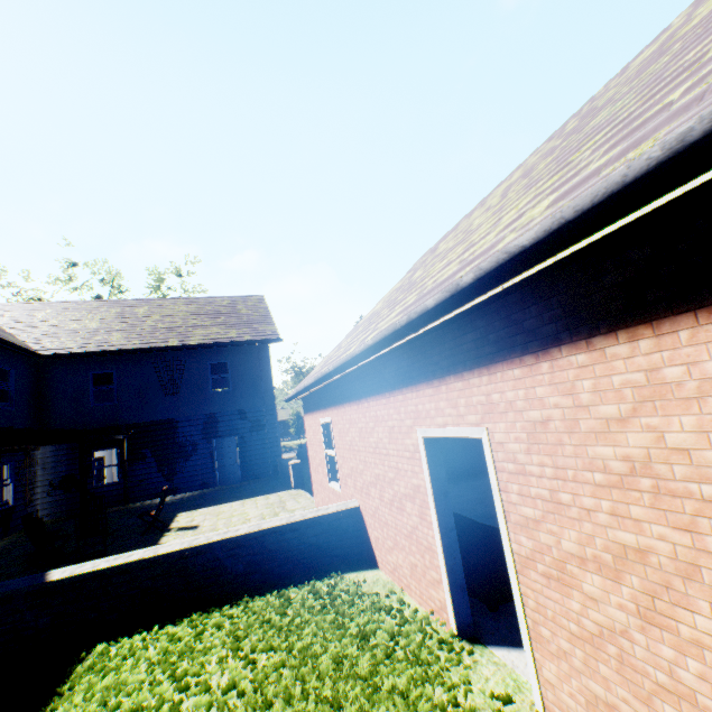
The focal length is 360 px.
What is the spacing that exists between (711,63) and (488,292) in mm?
1529

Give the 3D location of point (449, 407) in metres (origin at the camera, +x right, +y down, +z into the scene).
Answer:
(0.93, 0.51, 3.58)

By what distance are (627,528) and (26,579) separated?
7104 millimetres

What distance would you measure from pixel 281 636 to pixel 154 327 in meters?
18.3

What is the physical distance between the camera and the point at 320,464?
9.29 metres

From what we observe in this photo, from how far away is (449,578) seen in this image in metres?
3.89

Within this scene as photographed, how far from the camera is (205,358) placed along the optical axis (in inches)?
709

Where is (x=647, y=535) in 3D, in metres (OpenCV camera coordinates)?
(1.57, 0.96, 1.93)

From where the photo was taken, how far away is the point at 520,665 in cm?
337

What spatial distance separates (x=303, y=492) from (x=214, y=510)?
290cm

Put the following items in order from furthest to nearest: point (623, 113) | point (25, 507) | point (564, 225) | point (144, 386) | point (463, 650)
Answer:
point (144, 386) → point (25, 507) → point (463, 650) → point (623, 113) → point (564, 225)

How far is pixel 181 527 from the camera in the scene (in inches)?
398

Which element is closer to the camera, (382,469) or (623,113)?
(623,113)

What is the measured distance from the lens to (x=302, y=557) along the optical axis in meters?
6.06

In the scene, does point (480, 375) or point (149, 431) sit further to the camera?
point (149, 431)

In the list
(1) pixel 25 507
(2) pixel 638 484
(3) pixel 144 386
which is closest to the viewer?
(2) pixel 638 484

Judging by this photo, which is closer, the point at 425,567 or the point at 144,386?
the point at 425,567

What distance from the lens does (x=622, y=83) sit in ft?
15.4

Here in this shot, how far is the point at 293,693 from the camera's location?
3272 millimetres

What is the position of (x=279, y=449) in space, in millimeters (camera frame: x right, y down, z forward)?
(-3883, 4737, 18269)

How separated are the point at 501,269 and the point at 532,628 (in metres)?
2.75

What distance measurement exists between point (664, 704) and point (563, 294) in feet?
7.60

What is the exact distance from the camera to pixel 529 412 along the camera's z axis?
103 inches
